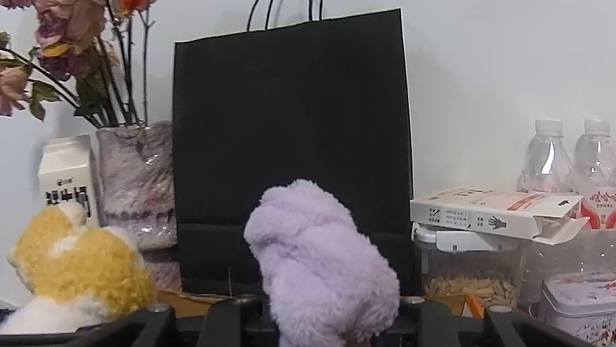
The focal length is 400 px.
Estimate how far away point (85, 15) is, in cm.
32.3
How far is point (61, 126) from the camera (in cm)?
59.4
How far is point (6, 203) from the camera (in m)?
0.679
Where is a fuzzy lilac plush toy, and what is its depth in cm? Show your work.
Pixel: (323, 273)
Edge pixels: (265, 293), (396, 275)
Size in the image = √((396 - 265)² + (293 - 275)²) = 132 px
Actual size ≈ 3.4 cm
Distance from the camera = focal length × actual size / size in the image = 400 × 3.4 / 132 = 10.3 cm
